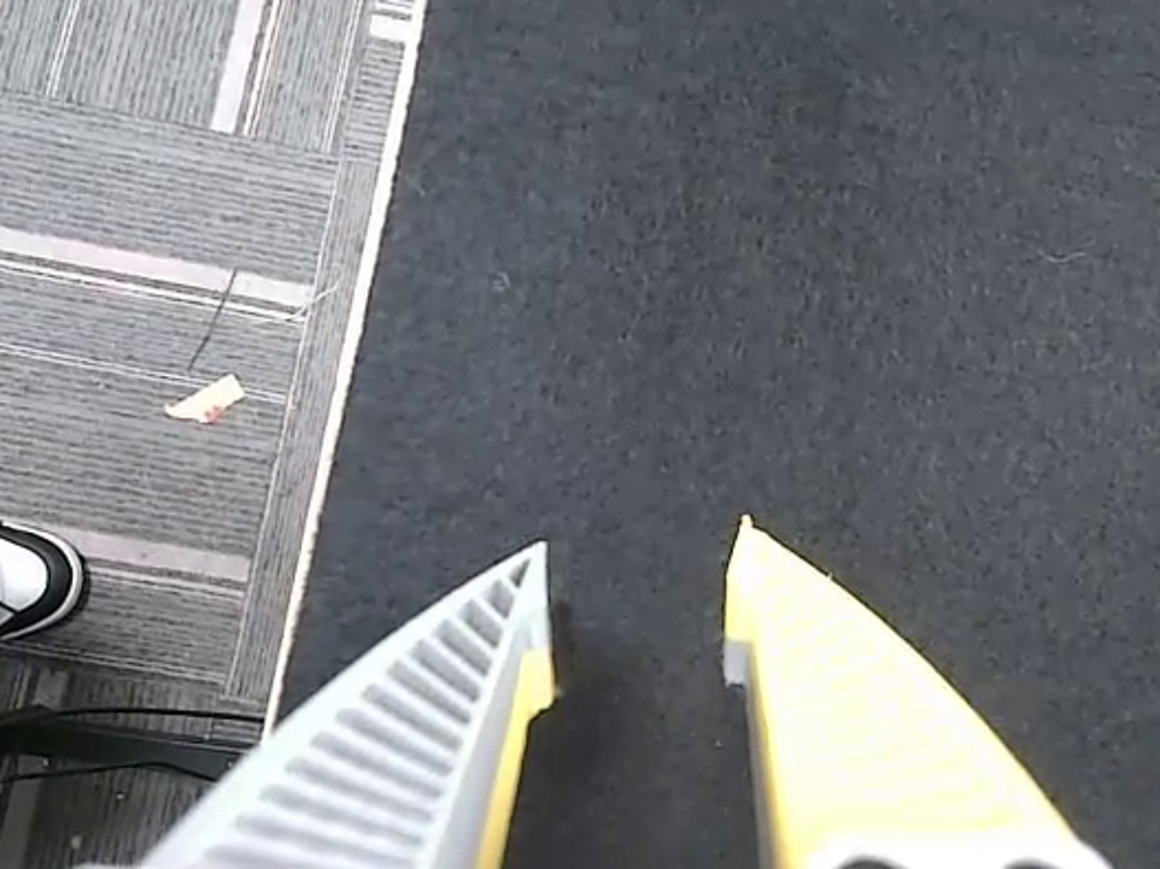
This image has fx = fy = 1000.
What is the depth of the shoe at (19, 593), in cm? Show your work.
Physical span ≈ 9.2 cm
Endpoints: (19, 524), (19, 639)
Span in pixels = 639 - 524 = 115 px
Distance = focal length × physical span / span in pixels = 1000 × 9.2 / 115 = 80.0 cm
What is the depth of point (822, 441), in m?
0.164
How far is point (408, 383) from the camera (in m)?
0.160
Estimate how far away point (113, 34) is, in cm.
91.3
